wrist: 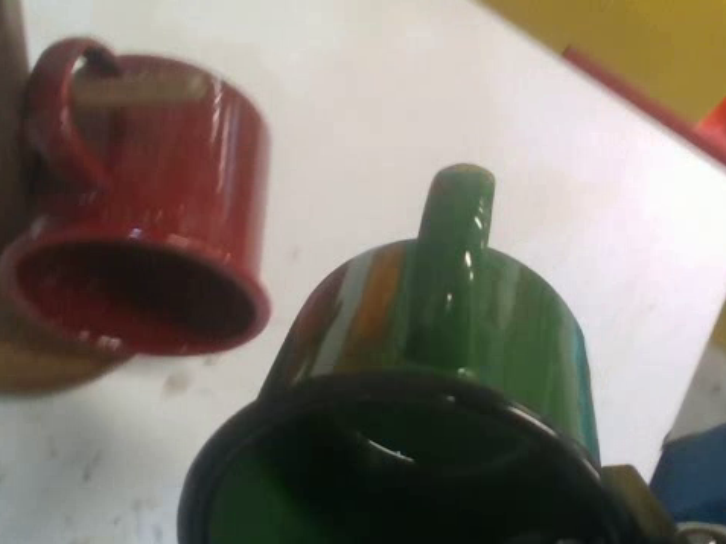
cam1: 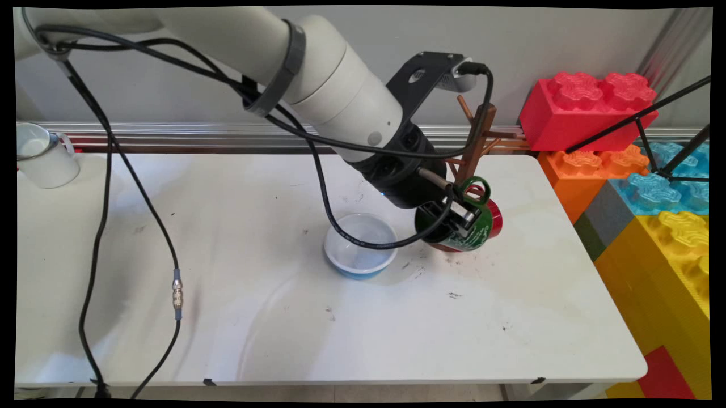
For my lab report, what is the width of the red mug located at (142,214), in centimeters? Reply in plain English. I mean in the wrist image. About 7.9 cm across.
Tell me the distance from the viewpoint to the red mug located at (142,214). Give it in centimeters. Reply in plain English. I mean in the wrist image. The red mug located at (142,214) sits about 31.7 cm away.
